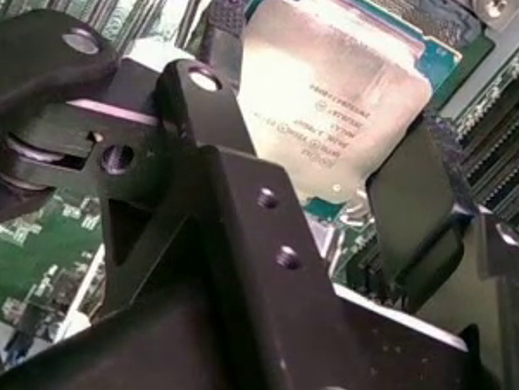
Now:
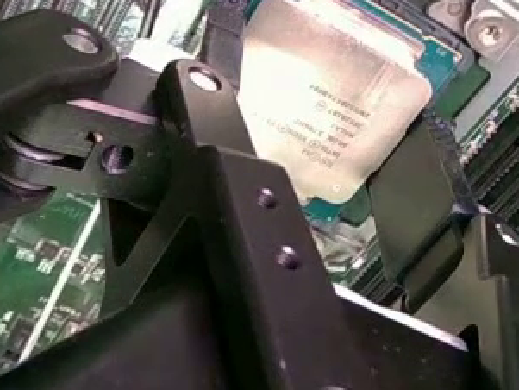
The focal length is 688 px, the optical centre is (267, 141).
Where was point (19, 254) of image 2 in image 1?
[66, 211]
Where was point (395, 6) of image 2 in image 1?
out of view
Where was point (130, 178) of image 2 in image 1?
on the gripper
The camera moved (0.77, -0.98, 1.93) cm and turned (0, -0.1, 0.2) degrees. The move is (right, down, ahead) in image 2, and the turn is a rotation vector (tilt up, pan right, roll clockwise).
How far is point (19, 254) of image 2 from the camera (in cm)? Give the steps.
Same point in image 1: (66, 211)
Lens distortion: small
Corrected for the turn = (66, 211) rotated by (0, 0.1, -0.2) degrees = (68, 212)
Shift in x = 68 - 19 = 49 px
Pixels from centre = 68 - 267 = -199 px
Depth = (focal length * move right - pixels from centre * move ahead) / shift = (688 * 0.77 - (-199) * 1.93) / 49 = (529.76 - (-384.07)) / 49 = 913.83 / 49 = 18.6 cm
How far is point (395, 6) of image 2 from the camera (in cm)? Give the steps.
Same point in image 1: out of view, so can't triangulate
Estimated depth: about 14.5 cm
